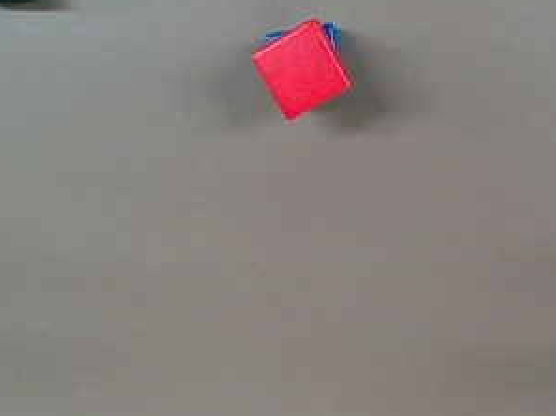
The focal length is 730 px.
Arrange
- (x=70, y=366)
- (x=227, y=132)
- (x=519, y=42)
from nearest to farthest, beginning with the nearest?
1. (x=519, y=42)
2. (x=227, y=132)
3. (x=70, y=366)

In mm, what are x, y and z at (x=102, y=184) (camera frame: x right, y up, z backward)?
(-142, 17, -623)

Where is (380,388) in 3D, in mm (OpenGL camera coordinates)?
(91, -160, -624)

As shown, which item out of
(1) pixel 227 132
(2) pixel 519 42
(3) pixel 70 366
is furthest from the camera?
(3) pixel 70 366

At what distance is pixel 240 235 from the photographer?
24.24 inches

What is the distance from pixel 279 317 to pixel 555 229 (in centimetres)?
24.4

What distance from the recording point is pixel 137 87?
60.4 cm

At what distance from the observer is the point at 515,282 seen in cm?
59.1

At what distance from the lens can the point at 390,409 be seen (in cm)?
62.6

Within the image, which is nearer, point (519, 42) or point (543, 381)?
point (519, 42)

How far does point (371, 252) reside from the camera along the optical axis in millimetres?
603

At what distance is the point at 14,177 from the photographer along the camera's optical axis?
63.2cm

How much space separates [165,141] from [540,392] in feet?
1.261

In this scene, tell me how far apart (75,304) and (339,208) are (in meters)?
0.243

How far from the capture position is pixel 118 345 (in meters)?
0.648

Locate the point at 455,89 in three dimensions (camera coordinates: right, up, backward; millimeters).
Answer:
(140, 93, -571)

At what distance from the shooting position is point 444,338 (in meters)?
0.608

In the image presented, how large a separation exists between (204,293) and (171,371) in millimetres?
81

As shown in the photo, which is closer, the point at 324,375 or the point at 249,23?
the point at 249,23

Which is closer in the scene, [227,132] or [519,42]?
[519,42]

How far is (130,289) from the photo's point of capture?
63.7 centimetres

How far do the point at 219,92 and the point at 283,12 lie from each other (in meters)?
0.079

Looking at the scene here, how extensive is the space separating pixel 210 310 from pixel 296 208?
0.117 metres
